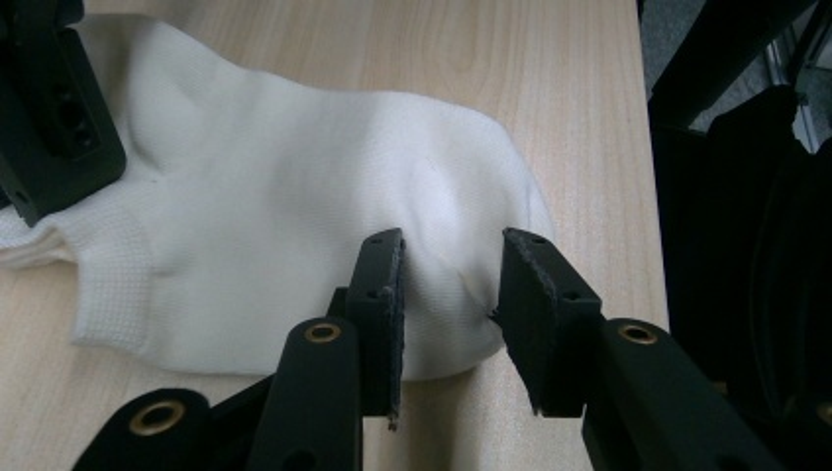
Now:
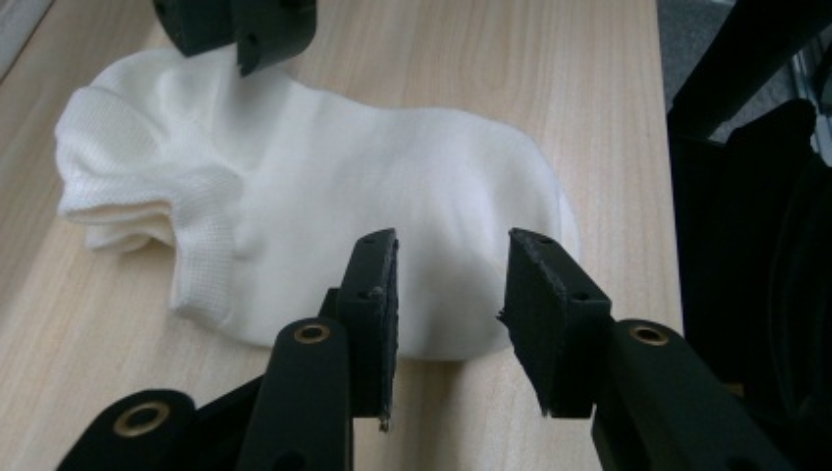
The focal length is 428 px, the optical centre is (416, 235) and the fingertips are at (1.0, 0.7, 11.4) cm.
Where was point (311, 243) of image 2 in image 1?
[250, 252]
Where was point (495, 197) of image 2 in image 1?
[459, 194]
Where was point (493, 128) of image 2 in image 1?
[460, 115]
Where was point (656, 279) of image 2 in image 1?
[640, 277]
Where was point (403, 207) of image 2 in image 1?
[355, 208]
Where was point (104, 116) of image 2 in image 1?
out of view
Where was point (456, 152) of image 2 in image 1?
[417, 143]
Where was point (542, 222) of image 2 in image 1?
[513, 218]
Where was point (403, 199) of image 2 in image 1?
[354, 199]
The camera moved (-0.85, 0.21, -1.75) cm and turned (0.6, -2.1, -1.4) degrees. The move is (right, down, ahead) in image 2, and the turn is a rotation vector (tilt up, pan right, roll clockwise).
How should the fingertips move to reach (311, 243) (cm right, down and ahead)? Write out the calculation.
Match in image 1: (250, 252)
Lens distortion: small
Without the rotation = (250, 252) rotated by (-0.6, 2.1, 1.4) degrees = (267, 252)
Parallax in x = 267 - 311 = -44 px
Pixels from centre = 267 - 416 = -149 px
Depth = (focal length * move right - pixels from centre * move ahead) / parallax = (428 * (-0.85) - (-149) * (-1.75)) / (-44) = (-363.8 - 260.75) / (-44) = -624.55 / (-44) = 14.2 cm
Right of the camera = (x - centre x) * depth / focal length = (311 - 416) * 14.2 / 428 = -3.5 cm
Down from the camera = (y - centre y) * depth / focal length = (243 - 235) * 14.2 / 428 = 0.3 cm
Offset = (right, down, depth) - fingertips = (-3.5, 0.3, 14.2) - (1.0, 0.7, 11.4) = (-4.5, -0.4, 2.8) cm
Is that point where the fingertips would close? no
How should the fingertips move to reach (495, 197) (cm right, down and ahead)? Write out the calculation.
Match in image 1: (459, 194)
Lens distortion: small
Without the rotation = (459, 194) rotated by (-0.6, 2.1, 1.4) degrees = (476, 200)
Parallax in x = 476 - 495 = -19 px
Pixels from centre = 476 - 416 = 60 px
Depth = (focal length * move right - pixels from centre * move ahead) / parallax = (428 * (-0.85) - 60 * (-1.75)) / (-19) = (-363.8 - (-105)) / (-19) = -258.8 / (-19) = 13.6 cm
Right of the camera = (x - centre x) * depth / focal length = (495 - 416) * 13.6 / 428 = 2.5 cm
Down from the camera = (y - centre y) * depth / focal length = (197 - 235) * 13.6 / 428 = -1.2 cm
Offset = (right, down, depth) - fingertips = (2.5, -1.2, 13.6) - (1.0, 0.7, 11.4) = (1.5, -1.9, 2.2) cm
Is that point where the fingertips would close? no
